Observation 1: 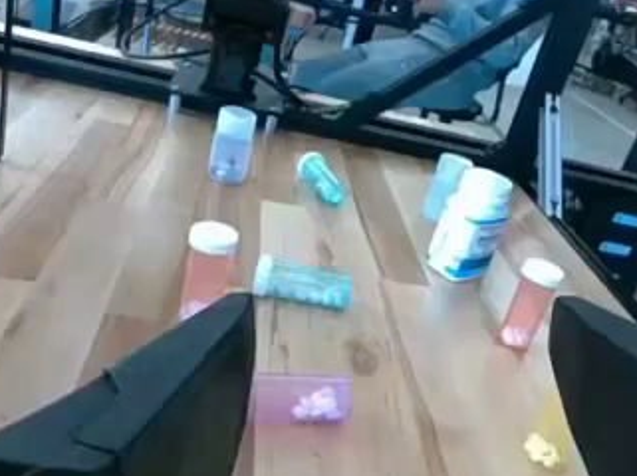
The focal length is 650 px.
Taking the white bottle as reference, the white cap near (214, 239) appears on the left side in the photo.
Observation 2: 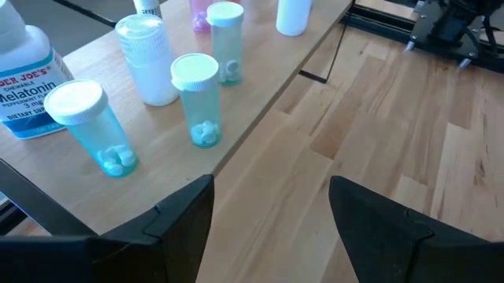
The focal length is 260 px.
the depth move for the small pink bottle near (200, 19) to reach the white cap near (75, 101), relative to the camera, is closer
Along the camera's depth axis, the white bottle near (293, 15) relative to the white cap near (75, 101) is farther.
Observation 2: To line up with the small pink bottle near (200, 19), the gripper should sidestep left.
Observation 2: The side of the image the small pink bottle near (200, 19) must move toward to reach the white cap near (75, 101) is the left.
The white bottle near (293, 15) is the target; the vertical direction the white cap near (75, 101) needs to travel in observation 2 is up.
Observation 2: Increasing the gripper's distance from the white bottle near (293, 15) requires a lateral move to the left.
